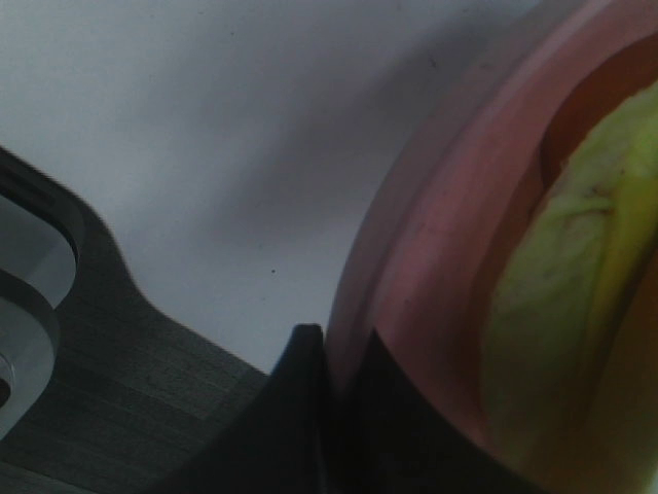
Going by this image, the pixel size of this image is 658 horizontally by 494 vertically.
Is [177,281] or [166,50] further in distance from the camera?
[177,281]

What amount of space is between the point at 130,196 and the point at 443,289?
139 millimetres

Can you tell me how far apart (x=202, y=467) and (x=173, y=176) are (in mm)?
163

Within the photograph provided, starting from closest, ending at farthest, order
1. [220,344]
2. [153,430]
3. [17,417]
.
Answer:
[220,344] < [17,417] < [153,430]

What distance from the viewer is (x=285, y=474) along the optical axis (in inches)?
2.47

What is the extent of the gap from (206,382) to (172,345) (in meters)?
0.123

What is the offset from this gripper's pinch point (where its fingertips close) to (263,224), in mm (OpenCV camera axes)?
(-30, -32, 111)

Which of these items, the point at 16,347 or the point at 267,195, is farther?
the point at 16,347

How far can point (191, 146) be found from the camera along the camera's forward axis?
210 millimetres

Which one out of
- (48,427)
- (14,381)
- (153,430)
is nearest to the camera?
(14,381)

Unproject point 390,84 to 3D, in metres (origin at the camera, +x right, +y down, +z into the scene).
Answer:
(0.027, -0.063, 0.228)

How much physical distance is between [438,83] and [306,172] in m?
0.073

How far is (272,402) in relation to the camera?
82 millimetres

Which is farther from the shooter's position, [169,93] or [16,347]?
[16,347]

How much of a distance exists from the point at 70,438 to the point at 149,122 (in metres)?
1.063

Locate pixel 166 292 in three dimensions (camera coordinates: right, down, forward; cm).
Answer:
(-7.2, 2.9, 22.9)

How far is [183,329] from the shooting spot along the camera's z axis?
9.41 inches

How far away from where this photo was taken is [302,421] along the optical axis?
0.077 meters

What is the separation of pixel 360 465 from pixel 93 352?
1.027 m

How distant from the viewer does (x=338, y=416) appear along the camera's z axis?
3.75 inches

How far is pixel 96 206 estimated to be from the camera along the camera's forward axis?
0.208 m

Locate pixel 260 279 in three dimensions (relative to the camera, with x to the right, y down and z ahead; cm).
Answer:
(-3.2, 2.4, 24.0)

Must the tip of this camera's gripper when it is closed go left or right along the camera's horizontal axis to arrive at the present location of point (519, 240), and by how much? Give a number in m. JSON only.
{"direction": "right", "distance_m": 0.048}

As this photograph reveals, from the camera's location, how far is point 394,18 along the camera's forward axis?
0.218 m

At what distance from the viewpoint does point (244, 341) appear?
0.818 feet

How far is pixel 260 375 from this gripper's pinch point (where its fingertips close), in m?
0.151

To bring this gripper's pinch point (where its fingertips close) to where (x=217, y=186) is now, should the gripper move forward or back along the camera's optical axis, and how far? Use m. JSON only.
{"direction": "forward", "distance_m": 0.099}
